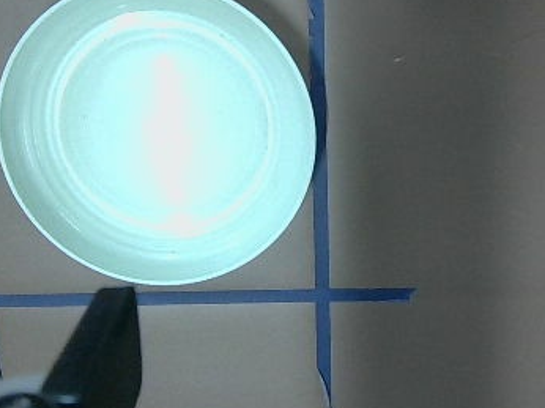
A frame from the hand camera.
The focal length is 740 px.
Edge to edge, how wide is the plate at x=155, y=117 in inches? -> 7.8 inches
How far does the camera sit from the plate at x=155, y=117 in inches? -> 18.6 inches
